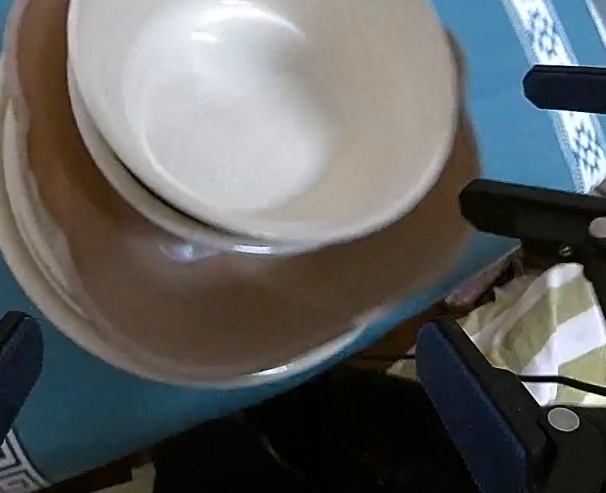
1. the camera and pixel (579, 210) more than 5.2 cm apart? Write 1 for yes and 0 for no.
1
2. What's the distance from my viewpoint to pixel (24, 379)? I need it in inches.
About 3.6 in from the camera.
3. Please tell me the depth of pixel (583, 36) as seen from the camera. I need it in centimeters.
Looks like 35.9 cm.
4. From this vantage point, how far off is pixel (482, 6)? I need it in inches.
Close to 12.2 in.
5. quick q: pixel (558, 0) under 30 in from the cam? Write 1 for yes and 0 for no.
1
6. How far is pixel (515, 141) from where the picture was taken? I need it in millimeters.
It's 310 mm away.
